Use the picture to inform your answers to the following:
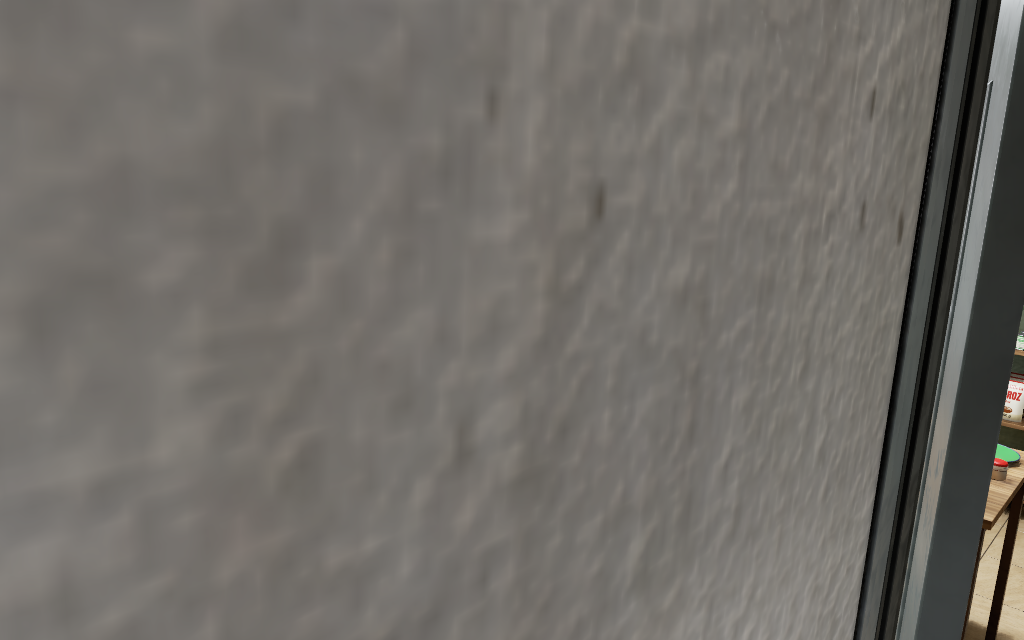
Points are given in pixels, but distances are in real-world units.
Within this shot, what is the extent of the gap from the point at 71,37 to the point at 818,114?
0.33 m

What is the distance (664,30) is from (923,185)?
338mm

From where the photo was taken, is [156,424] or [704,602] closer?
[156,424]

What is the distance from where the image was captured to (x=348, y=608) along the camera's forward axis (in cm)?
20.4

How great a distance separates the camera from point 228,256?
16.2 cm

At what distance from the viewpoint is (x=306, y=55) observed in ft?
0.55

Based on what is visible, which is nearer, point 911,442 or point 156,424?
point 156,424

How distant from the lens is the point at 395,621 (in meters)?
0.22

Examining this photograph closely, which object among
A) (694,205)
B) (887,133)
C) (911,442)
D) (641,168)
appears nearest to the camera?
(641,168)

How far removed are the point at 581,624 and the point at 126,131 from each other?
23.2 cm

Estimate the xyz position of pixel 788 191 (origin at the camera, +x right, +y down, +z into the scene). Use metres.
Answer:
(0.128, -0.060, 0.360)

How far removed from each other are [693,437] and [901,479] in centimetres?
35.6

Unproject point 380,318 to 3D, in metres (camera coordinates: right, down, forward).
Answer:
(-0.033, 0.000, 0.195)

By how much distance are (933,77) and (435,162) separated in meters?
0.42

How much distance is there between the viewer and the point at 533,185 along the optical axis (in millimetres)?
229

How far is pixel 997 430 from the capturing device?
2.173ft

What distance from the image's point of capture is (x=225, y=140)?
15.7 centimetres

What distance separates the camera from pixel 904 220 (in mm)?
498

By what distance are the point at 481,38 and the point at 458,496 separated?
0.420 feet

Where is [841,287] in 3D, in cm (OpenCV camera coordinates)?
(18.4, -1.8, 43.4)

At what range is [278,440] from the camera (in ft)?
0.59

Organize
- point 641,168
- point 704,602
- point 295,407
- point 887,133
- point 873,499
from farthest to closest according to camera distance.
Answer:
point 873,499 > point 887,133 > point 704,602 > point 641,168 > point 295,407

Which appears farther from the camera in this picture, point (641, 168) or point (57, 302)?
point (641, 168)
